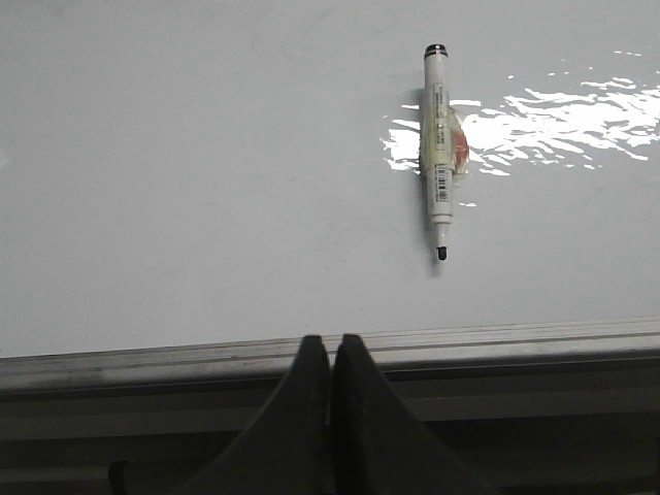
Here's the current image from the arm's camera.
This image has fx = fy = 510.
- depth to the uncapped marker at <437, 144>: 31.0 cm
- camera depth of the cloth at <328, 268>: Not in frame
- the spot at <211, 213>/the spot at <642, 350> closer to camera: The spot at <642, 350>
